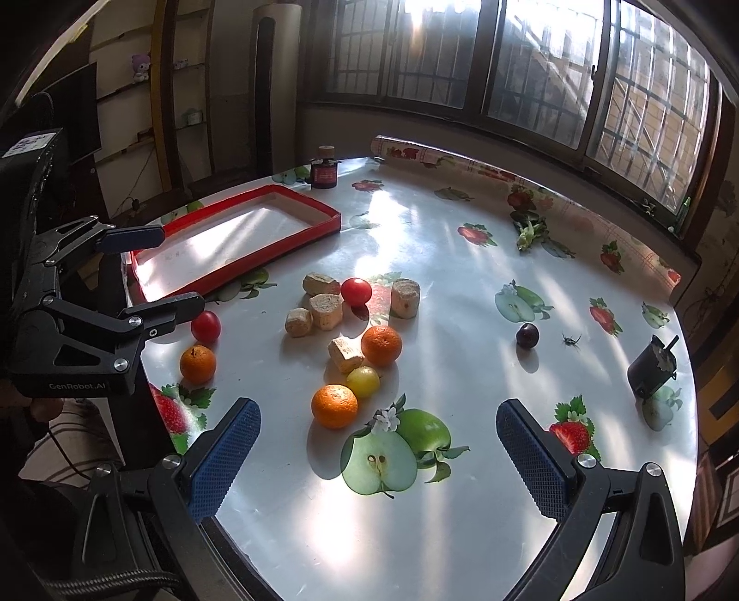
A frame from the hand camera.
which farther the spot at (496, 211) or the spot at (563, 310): The spot at (496, 211).
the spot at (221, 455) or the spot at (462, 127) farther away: The spot at (462, 127).
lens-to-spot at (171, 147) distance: 136.8 centimetres.
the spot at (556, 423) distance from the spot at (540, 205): 54.9 centimetres.
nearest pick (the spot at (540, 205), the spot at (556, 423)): The spot at (556, 423).
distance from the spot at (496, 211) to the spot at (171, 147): 216.5 centimetres.
